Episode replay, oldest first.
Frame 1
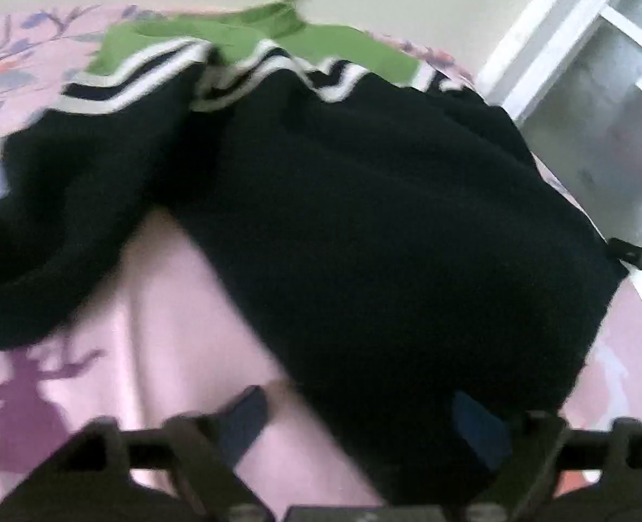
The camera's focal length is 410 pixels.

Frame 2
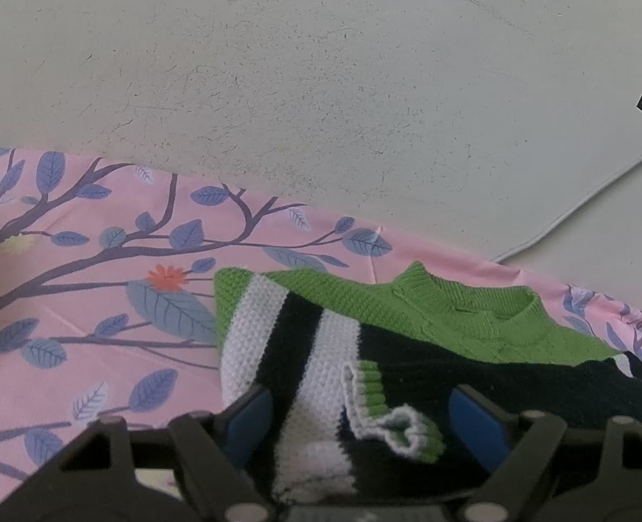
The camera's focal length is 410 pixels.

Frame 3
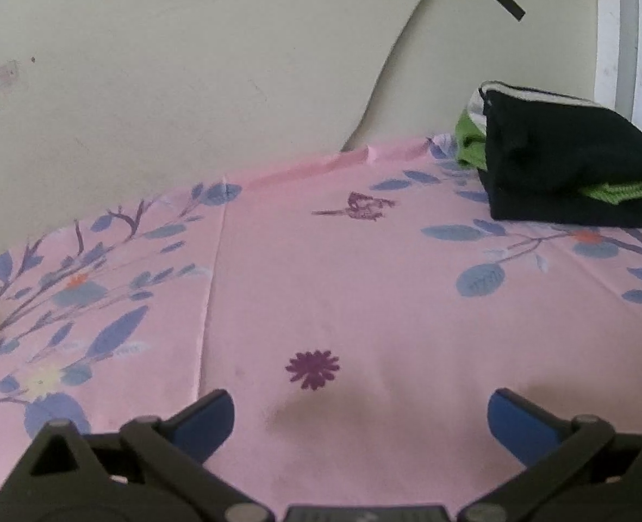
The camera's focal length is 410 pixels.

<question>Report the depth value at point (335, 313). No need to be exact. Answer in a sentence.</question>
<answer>Point (335, 313) appears at a camera distance of 0.22 m.</answer>
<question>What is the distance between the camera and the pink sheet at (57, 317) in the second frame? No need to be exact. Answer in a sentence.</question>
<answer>The camera is separated from the pink sheet at (57, 317) in the second frame by 0.17 m.</answer>
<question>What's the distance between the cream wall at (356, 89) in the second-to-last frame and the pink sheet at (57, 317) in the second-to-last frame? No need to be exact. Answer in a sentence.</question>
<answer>A straight line from the cream wall at (356, 89) in the second-to-last frame to the pink sheet at (57, 317) in the second-to-last frame would be 0.25 m long.</answer>
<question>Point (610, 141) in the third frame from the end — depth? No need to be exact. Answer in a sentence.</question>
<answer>The distance between the lens and point (610, 141) in the third frame from the end is 0.45 m.</answer>
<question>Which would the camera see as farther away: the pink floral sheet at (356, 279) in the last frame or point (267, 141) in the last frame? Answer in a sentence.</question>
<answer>Of the pink floral sheet at (356, 279) in the last frame and point (267, 141) in the last frame, the one farther from the camera is point (267, 141) in the last frame.</answer>
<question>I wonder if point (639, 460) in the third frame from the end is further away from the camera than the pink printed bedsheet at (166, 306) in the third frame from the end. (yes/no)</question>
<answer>no</answer>
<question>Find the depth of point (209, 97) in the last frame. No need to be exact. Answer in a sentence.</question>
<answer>Judging by eye, point (209, 97) in the last frame is 0.38 m from the camera.</answer>
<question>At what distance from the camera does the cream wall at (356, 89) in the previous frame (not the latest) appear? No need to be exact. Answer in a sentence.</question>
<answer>The distance from the camera to the cream wall at (356, 89) in the previous frame (not the latest) comes out to 0.29 m.</answer>
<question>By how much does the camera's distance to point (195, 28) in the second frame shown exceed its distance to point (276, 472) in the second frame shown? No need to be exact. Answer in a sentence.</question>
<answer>The additional distance from the camera to point (195, 28) in the second frame shown, beyond point (276, 472) in the second frame shown, is 0.13 m.</answer>
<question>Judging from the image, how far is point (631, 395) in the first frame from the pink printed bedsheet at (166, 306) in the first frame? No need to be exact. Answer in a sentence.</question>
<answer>Point (631, 395) in the first frame and the pink printed bedsheet at (166, 306) in the first frame are 0.35 m apart.</answer>
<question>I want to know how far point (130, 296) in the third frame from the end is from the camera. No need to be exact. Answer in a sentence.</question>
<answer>The depth at point (130, 296) in the third frame from the end is 0.16 m.</answer>
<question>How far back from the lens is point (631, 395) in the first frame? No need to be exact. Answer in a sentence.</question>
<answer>The distance between the lens and point (631, 395) in the first frame is 0.25 m.</answer>
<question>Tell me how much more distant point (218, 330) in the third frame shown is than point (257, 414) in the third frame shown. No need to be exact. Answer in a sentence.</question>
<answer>The additional distance from the camera to point (218, 330) in the third frame shown, beyond point (257, 414) in the third frame shown, is 0.06 m.</answer>
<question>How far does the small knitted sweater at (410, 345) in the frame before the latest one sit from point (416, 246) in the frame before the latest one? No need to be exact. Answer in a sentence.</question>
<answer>The direct distance between point (416, 246) in the frame before the latest one and the small knitted sweater at (410, 345) in the frame before the latest one works out to 0.16 m.</answer>
